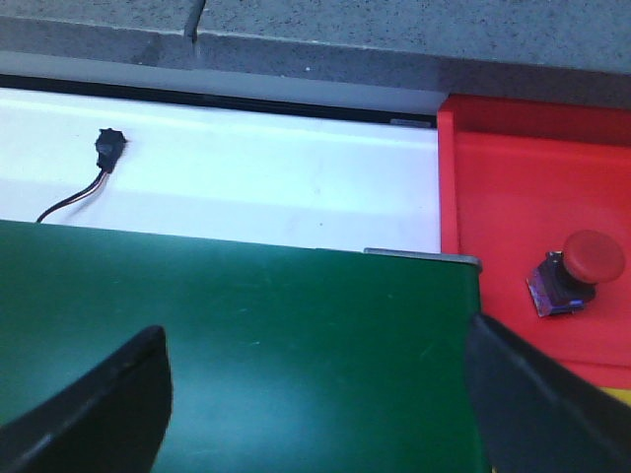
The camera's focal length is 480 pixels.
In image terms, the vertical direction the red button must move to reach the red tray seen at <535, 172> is up.
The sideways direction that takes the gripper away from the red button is left.
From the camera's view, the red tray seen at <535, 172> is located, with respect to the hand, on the right.
